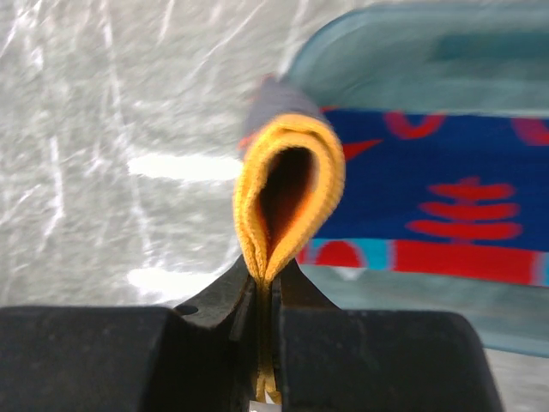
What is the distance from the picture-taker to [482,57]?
31.1cm

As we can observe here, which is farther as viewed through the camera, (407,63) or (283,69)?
(283,69)

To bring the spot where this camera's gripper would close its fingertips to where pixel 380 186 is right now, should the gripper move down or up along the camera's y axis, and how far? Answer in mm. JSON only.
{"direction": "up", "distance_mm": 32}

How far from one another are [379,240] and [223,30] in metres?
0.27

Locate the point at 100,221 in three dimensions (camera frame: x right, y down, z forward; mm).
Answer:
(-222, 22, 413)

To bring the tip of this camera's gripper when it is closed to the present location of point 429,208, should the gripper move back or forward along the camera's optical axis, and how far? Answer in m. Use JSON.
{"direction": "forward", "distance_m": 0.116}

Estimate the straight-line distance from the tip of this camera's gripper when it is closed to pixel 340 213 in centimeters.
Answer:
13.4

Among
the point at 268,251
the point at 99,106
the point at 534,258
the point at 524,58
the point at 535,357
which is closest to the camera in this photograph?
the point at 268,251

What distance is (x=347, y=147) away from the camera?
281 mm

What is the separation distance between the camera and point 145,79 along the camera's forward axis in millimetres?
384

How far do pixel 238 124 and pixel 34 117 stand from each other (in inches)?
10.63

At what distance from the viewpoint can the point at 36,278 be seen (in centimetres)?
44.1

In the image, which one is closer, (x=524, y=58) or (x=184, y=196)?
(x=524, y=58)

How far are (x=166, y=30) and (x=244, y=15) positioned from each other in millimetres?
91

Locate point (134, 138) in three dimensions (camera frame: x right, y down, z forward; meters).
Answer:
(-0.172, -0.077, 0.393)

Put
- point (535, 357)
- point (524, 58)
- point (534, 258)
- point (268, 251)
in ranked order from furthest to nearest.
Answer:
point (535, 357) → point (524, 58) → point (534, 258) → point (268, 251)

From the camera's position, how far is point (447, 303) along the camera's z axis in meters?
0.34

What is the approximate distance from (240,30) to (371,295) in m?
0.31

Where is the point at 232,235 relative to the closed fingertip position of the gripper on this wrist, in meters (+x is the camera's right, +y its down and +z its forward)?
(-0.049, 0.017, 0.230)

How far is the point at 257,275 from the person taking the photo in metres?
0.10

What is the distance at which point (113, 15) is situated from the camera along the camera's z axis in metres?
0.38

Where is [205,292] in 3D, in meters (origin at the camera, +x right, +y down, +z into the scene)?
(-0.019, 0.023, 0.086)

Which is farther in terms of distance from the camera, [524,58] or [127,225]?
[127,225]

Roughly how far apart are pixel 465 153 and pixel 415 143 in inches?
1.45

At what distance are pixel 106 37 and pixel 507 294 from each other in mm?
514

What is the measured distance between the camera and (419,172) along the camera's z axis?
0.26 m

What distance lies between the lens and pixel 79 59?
1.308 feet
